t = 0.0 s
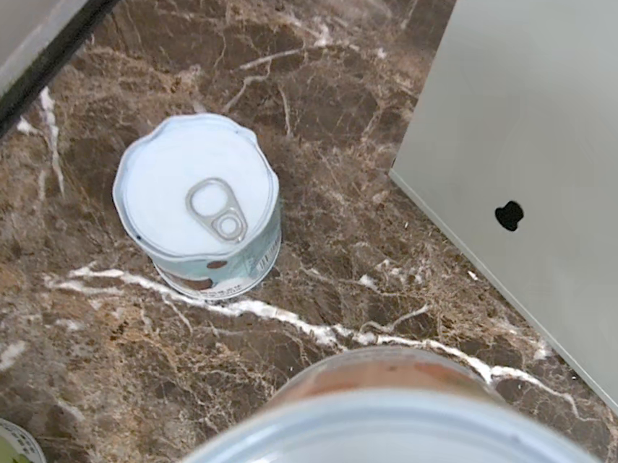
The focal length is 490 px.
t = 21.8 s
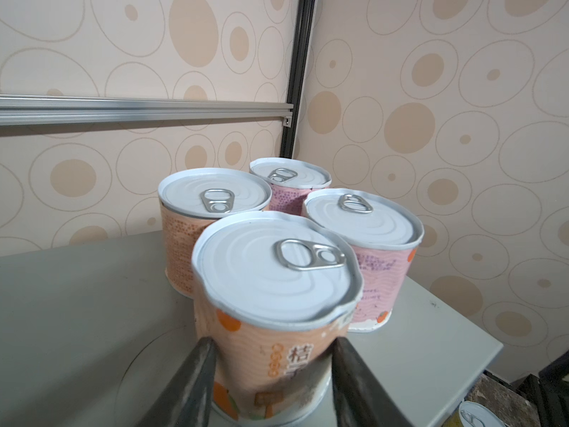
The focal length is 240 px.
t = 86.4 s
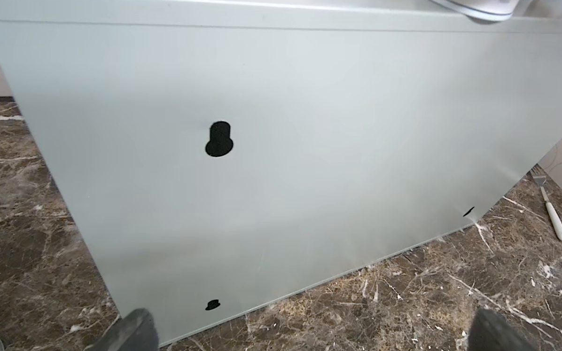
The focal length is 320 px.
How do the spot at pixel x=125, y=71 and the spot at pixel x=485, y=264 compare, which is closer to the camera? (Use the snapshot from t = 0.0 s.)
spot at pixel x=485, y=264
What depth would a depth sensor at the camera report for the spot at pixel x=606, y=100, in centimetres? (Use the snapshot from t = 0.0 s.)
15.9
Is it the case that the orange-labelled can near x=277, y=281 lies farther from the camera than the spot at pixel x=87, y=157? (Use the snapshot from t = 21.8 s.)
no
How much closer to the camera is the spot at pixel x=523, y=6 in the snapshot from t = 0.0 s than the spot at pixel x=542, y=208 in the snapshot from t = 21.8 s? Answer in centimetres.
31.9
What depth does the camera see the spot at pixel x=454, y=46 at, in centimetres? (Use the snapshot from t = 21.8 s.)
49.1
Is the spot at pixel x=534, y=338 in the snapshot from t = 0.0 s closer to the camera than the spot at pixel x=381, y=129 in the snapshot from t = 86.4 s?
no
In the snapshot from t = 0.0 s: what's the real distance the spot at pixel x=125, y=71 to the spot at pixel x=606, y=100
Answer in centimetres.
28.8
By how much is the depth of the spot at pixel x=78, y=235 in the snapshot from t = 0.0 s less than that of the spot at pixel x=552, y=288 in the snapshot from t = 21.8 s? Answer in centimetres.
20.9
